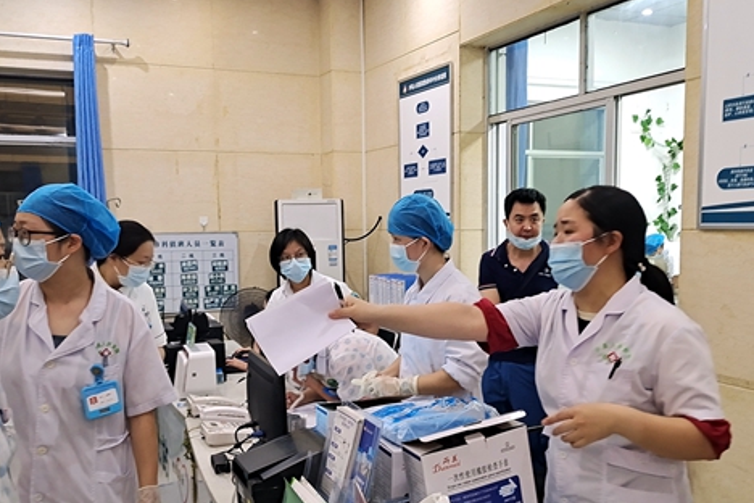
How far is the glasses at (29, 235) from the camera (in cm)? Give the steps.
Endpoints: (9, 231), (67, 238)
Real size ≈ 13.6 cm
Apparent size = √((67 − 9)² + (238 − 231)²) = 58 px
Focal length ≈ 770 px
Distance = focal length × real size / apparent size = 770 × 13.6 / 58 = 180.6 cm
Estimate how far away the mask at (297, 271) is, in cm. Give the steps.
Endpoints: (279, 268), (312, 268)
Real size ≈ 13.0 cm
Apparent size = 312 − 279 = 33 px
Distance = focal length × real size / apparent size = 770 × 13.0 / 33 = 303.3 cm
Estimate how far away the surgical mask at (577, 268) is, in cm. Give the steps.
Endpoints: (574, 241), (574, 292)
Real size ≈ 10.5 cm
Apparent size = 292 − 241 = 51 px
Distance = focal length × real size / apparent size = 770 × 10.5 / 51 = 158.5 cm
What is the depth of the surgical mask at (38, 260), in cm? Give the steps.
Endpoints: (13, 260), (62, 260)
Real size ≈ 11.3 cm
Apparent size = 62 − 13 = 49 px
Distance = focal length × real size / apparent size = 770 × 11.3 / 49 = 177.6 cm
